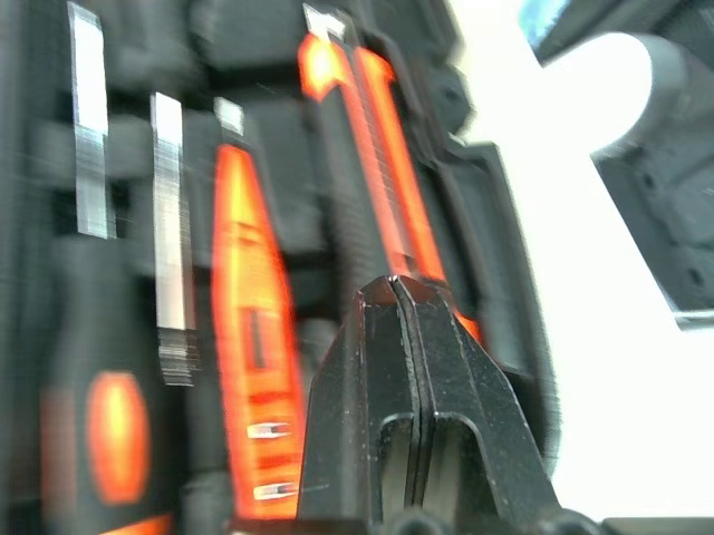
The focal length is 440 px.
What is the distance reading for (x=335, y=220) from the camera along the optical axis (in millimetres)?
130

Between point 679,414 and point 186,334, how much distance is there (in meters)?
0.156

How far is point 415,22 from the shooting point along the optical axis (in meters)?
0.152

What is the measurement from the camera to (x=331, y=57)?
141 mm

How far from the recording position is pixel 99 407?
4.14 inches

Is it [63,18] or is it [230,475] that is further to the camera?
[63,18]

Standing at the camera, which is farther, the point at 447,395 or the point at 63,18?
the point at 63,18

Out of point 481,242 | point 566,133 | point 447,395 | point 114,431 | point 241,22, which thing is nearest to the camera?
point 447,395

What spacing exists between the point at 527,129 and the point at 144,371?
0.517 feet

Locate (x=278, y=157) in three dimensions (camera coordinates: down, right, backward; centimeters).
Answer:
(-3.4, -2.3, -13.2)

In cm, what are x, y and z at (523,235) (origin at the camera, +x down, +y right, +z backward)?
(-1.0, 4.8, -12.6)

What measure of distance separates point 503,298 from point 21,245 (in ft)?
0.436

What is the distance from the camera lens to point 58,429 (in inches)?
4.09

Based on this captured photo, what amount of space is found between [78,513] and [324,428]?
7.7cm

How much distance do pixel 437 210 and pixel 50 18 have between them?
147 millimetres

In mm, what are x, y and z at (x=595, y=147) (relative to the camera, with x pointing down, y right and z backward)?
(-94, 183, -335)

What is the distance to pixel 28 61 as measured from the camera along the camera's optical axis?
0.455 feet

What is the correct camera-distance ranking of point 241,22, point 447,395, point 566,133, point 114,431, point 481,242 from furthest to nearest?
point 566,133
point 241,22
point 481,242
point 114,431
point 447,395

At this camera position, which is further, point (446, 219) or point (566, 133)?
point (566, 133)

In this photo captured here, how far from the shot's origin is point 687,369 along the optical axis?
146mm

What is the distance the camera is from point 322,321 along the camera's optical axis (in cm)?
12.5

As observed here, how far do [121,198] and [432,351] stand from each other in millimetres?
108

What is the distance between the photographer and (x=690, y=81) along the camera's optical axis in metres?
0.316
